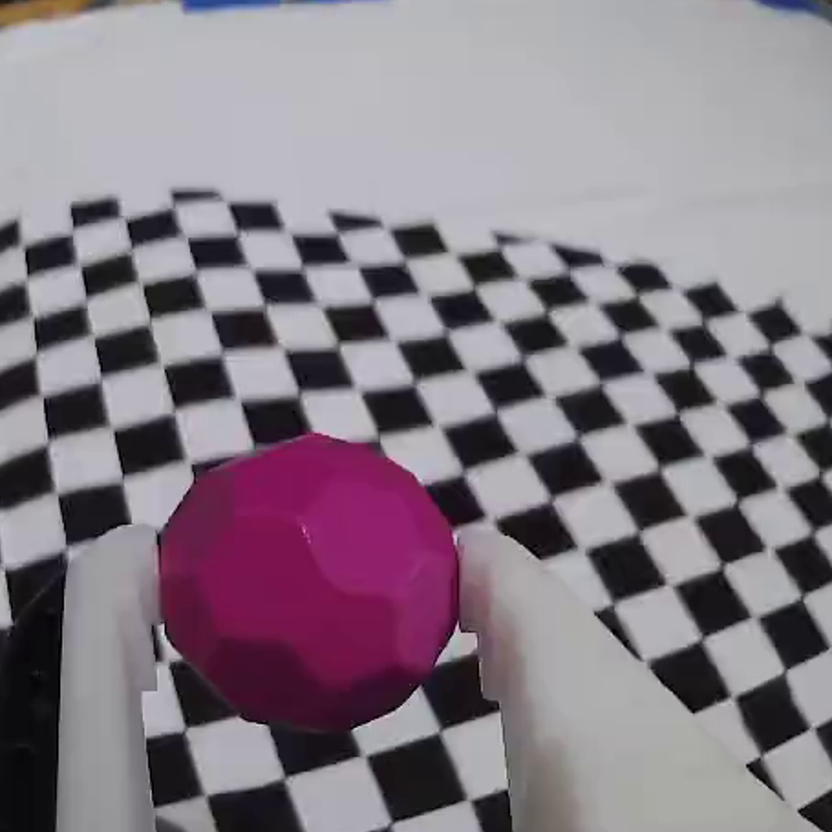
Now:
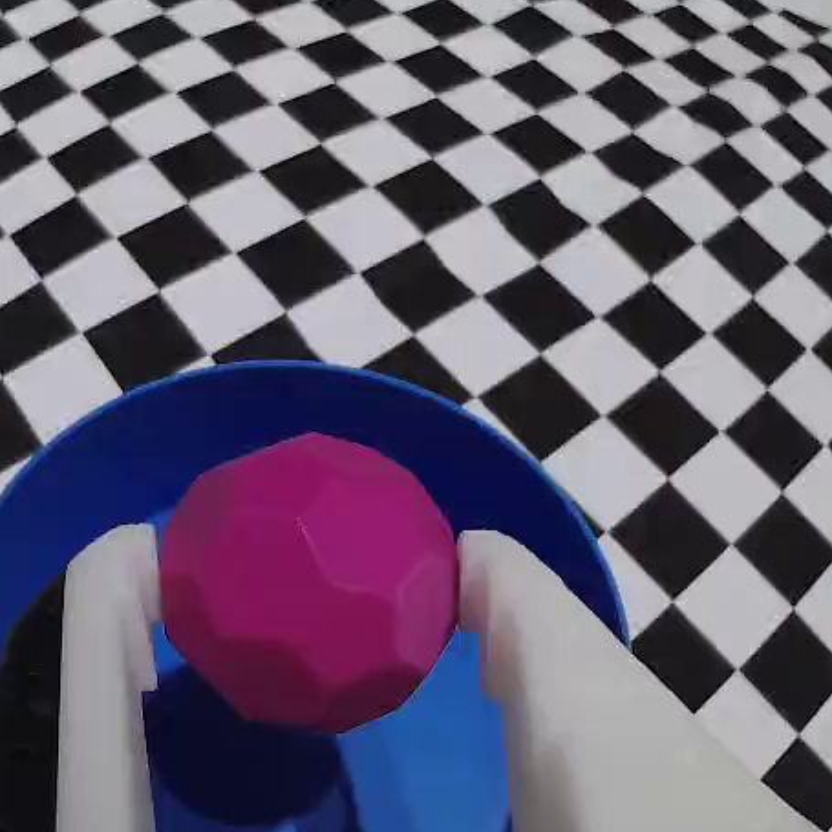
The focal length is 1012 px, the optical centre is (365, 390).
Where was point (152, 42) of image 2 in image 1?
[591, 418]
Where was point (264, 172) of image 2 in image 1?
[677, 585]
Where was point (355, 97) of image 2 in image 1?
[753, 522]
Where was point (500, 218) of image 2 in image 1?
out of view
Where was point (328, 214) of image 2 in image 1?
[721, 636]
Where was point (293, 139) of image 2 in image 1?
[702, 556]
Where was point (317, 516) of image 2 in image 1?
moved
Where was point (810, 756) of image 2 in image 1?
out of view
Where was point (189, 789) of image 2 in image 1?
out of view
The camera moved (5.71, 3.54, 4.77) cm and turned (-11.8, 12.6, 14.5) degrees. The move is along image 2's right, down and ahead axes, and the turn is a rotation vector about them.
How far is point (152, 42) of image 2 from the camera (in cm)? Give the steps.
In image 1: (591, 418)
Lens distortion: too large to triangulate
Depth by eye ~ 27.4 cm
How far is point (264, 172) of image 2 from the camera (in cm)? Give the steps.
In image 1: (677, 585)
Lens distortion: too large to triangulate
Depth by eye ~ 24.3 cm
